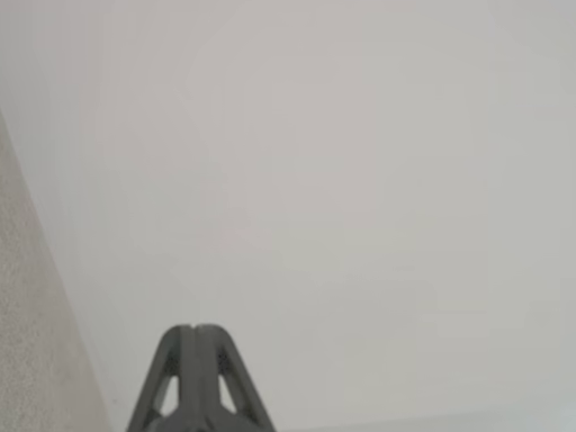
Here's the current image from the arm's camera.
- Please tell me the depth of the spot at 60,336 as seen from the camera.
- 415 millimeters.
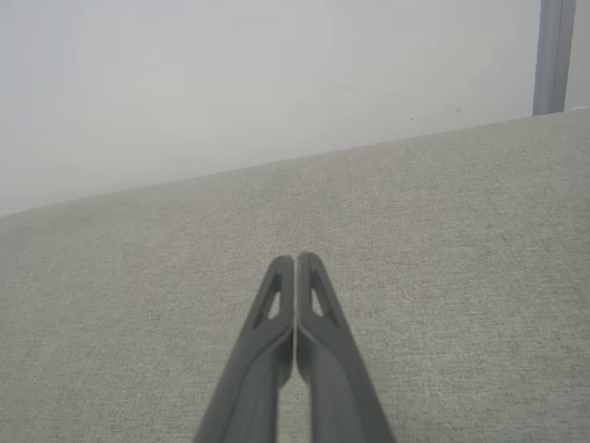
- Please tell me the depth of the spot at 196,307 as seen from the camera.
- 278 millimeters.
